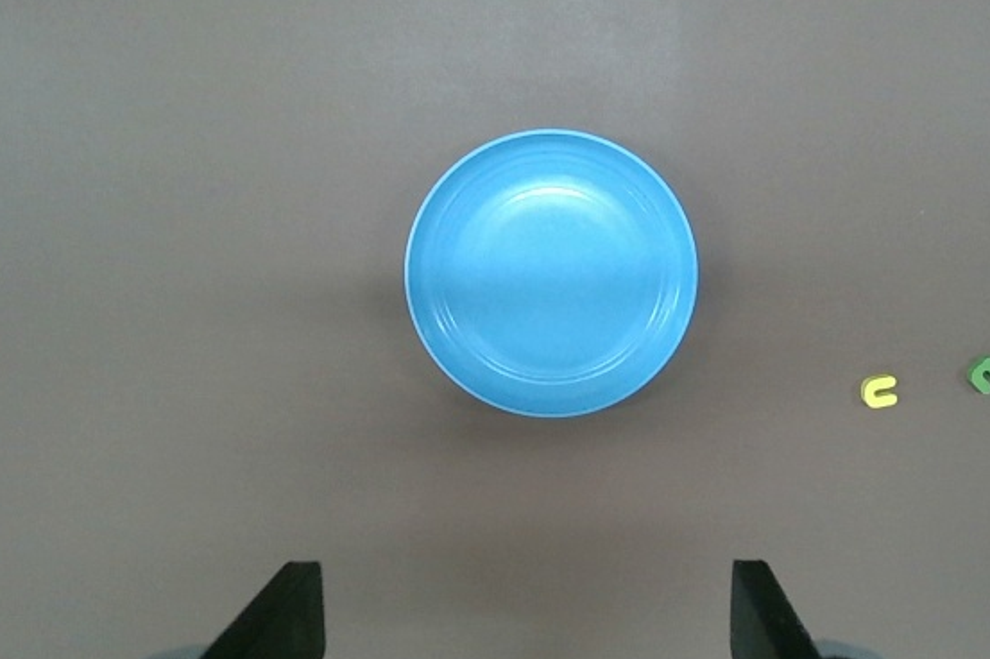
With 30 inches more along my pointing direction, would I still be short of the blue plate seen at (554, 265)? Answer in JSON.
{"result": false}
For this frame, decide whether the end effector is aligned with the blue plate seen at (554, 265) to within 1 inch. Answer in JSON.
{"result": false}
